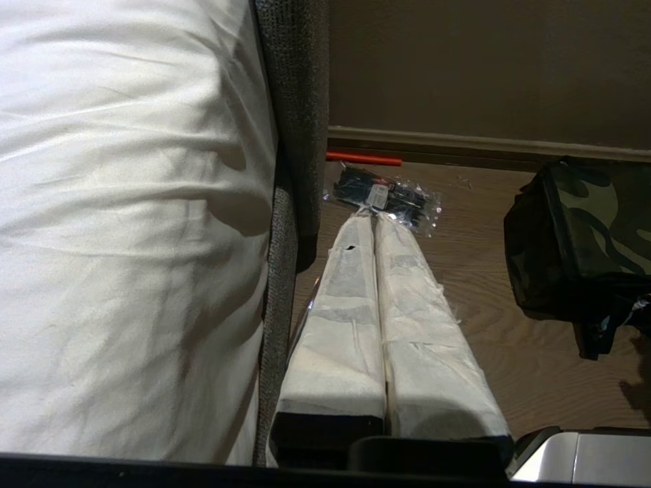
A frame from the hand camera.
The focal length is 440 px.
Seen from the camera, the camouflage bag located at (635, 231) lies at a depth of 644 mm.
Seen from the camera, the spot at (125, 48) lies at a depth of 248 mm.
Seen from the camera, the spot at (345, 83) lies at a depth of 754 mm.
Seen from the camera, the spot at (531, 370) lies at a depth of 737 mm.
